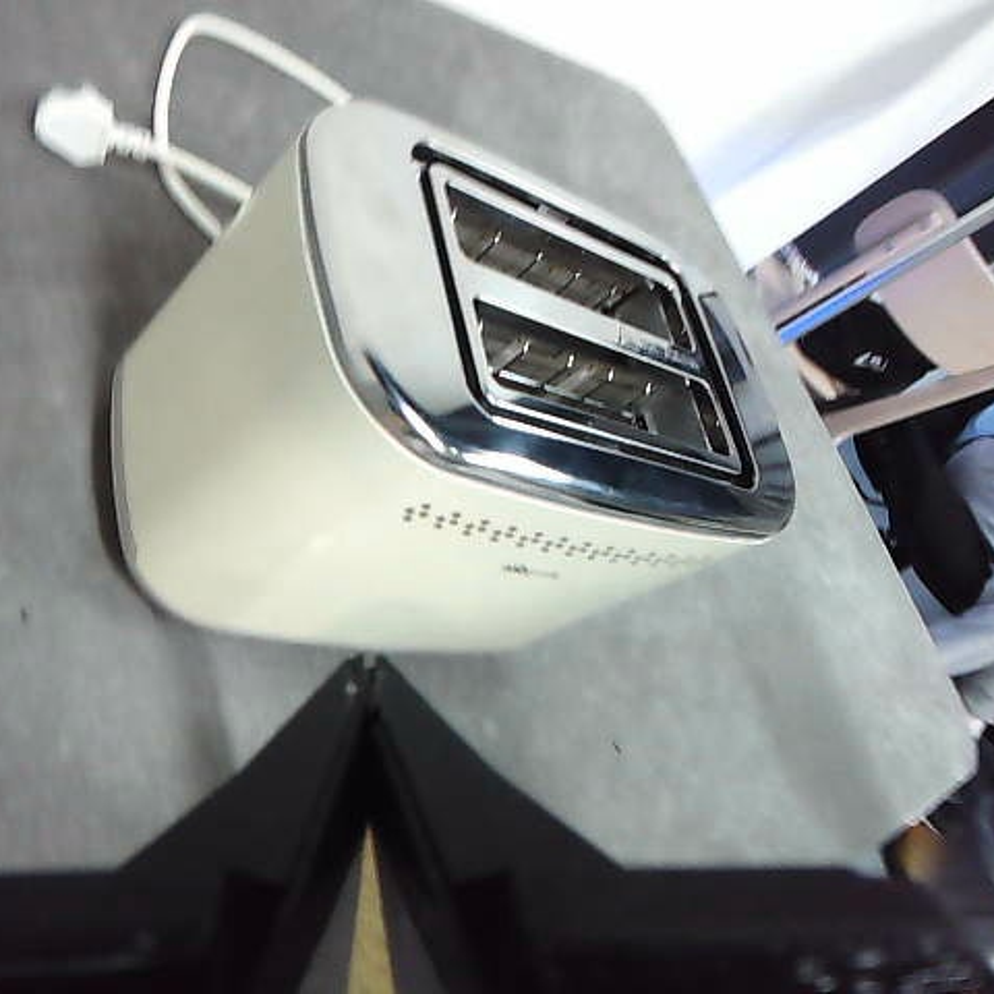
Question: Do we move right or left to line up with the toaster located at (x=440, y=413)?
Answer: right

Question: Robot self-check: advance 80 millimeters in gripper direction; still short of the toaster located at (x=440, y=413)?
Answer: Yes.

